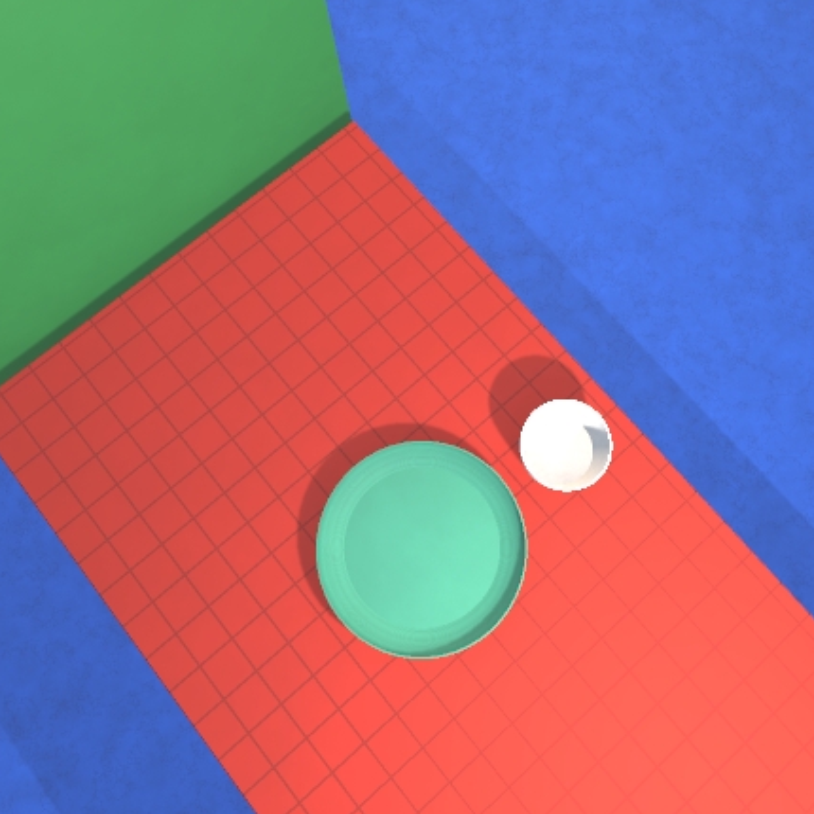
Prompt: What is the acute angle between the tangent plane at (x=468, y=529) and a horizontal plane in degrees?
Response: Roughly 0°.

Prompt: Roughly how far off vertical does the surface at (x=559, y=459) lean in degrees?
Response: Roughly 90°.

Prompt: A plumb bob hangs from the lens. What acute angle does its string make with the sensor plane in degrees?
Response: Roughly 80°.

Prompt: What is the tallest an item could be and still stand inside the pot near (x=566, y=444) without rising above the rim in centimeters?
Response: Roughly 5.6 centimeters.

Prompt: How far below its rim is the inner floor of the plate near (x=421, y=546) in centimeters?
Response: Roughly 2.4 centimeters.

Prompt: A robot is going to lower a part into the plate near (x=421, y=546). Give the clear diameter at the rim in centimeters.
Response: Roughly 23.6 centimeters.

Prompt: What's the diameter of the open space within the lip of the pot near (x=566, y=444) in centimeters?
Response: Roughly 9.8 centimeters.

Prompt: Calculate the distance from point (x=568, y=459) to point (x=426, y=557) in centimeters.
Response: Roughly 20.5 centimeters.

